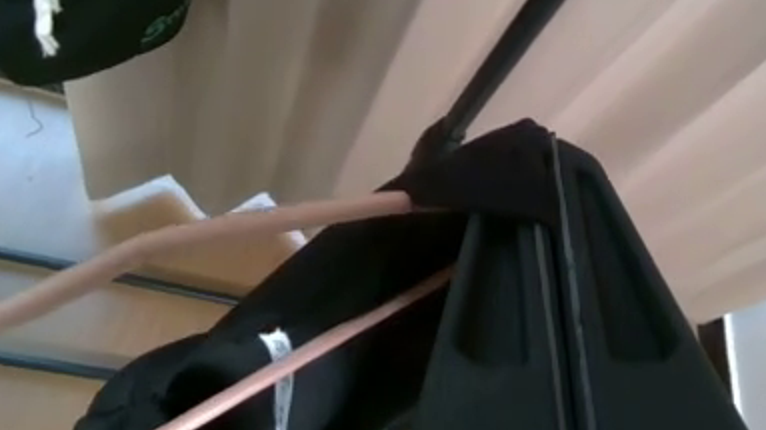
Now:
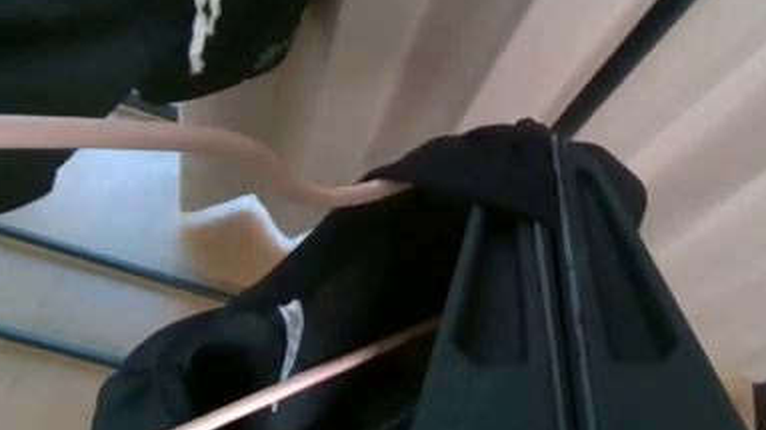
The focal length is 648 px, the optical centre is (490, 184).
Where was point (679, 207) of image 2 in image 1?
[614, 159]
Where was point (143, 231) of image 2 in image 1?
[51, 220]
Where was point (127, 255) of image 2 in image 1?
[35, 247]
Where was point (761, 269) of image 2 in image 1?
[700, 214]
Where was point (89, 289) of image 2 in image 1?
out of view
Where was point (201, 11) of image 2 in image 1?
out of view
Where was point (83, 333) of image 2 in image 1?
out of view
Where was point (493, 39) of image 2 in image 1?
out of view
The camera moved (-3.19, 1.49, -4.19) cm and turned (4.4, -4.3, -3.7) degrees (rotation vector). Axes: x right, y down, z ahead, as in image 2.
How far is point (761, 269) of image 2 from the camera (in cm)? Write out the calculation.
Same point in image 1: (700, 214)
Lens distortion: small
With the camera's turn undone = (700, 214) rotated by (-4.4, 4.3, 3.7) degrees = (753, 281)
Shift in y = 281 - 269 = 12 px
Pixels from centre = 281 - 184 = 97 px
Depth = (focal length * move down - pixels from centre * move ahead) / shift = (648 * 1.49 - 97 * (-4.19)) / 12 = (965.52 - (-406.43)) / 12 = 1371.95 / 12 = 114.3 cm
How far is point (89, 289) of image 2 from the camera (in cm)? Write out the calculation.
Same point in image 1: out of view, so can't triangulate
Depth ≈ 111.6 cm
